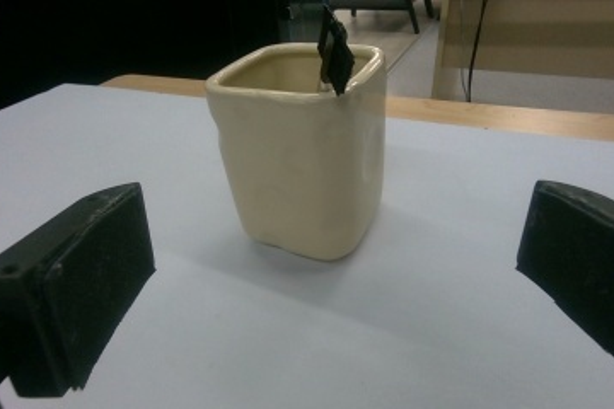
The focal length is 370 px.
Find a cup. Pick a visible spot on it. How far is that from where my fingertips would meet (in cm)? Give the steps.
Where the fingertips would meet: pixel (337, 232), depth ≈ 11.2 cm
Cup: pixel (306, 162), depth ≈ 18.3 cm
Forward = object depth − fingertip depth = 18.3 − 11.2 = 7.1 cm
Right of the fingertips ≈ -1.0 cm
Down from the fingertips ≈ -2.9 cm
Total distance = √(forward² + right² + down²) = √(7.1² + (-1.0)² + (-2.9)²) = 7.7 cm
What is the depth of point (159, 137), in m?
0.397
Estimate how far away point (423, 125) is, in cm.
36.0
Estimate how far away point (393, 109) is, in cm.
43.4
